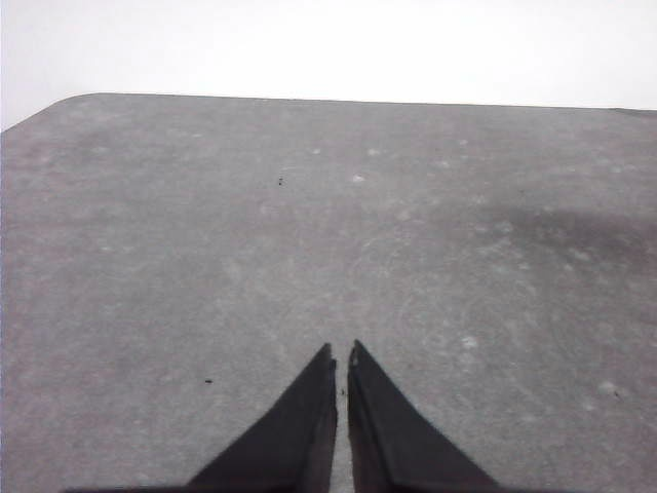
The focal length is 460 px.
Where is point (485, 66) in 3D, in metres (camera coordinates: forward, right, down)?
(0.665, 0.203, -0.255)

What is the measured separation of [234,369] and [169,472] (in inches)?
2.49

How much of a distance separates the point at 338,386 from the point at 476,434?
0.156 meters

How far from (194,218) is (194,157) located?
13.6cm

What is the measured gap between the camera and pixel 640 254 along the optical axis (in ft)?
1.219

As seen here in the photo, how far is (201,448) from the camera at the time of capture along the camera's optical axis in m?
0.222

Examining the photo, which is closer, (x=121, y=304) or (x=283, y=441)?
(x=283, y=441)

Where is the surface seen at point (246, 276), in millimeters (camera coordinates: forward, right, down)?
(335, -68, 22)

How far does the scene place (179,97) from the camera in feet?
2.282

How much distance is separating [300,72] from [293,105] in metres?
0.047

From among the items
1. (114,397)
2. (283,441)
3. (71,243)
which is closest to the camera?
(283,441)

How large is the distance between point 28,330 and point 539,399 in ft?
0.983

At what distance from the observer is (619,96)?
2.245 feet

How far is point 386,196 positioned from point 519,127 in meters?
0.280

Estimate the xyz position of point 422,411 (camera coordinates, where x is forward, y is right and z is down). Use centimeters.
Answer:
(24.2, 4.2, 8.6)

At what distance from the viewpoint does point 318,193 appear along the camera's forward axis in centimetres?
44.8

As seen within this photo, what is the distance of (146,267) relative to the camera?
34.1cm

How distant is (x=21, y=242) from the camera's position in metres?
0.364

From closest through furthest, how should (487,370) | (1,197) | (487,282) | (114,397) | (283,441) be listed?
(283,441), (114,397), (487,370), (487,282), (1,197)

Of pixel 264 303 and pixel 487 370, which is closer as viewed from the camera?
pixel 487 370

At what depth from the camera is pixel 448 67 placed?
66.5 cm

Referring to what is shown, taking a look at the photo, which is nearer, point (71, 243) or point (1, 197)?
point (71, 243)

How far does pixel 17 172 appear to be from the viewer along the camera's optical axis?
0.469 metres
